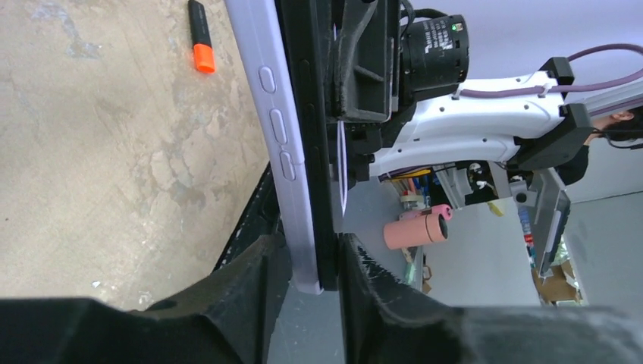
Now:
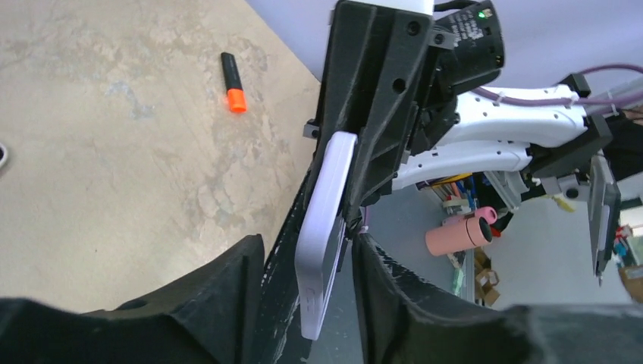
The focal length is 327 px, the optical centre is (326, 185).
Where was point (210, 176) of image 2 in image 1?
[167, 141]
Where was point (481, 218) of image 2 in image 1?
[440, 215]
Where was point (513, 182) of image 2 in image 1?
[460, 183]
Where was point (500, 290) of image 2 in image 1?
[431, 284]
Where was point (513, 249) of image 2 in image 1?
[447, 246]
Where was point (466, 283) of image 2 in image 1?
[416, 278]
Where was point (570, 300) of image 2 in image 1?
[491, 296]
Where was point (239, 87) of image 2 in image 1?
[208, 43]
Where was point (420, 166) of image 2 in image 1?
[401, 155]
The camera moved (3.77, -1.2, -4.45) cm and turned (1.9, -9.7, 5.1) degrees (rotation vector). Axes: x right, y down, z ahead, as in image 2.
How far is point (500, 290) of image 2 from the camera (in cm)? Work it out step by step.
In image 1: (431, 284)
Lens distortion: small
Corrected for the turn = (431, 284) rotated by (-1.9, 9.7, -5.1) degrees = (508, 291)
Shift in x = 508 - 500 = 8 px, too small to triangulate
Depth ≈ 275.8 cm
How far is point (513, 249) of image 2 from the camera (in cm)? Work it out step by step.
In image 1: (447, 246)
Lens distortion: small
Corrected for the turn = (447, 246) rotated by (-1.9, 9.7, -5.1) degrees = (522, 248)
Shift in x = 522 - 513 = 9 px, too small to triangulate
Depth ≈ 287.8 cm
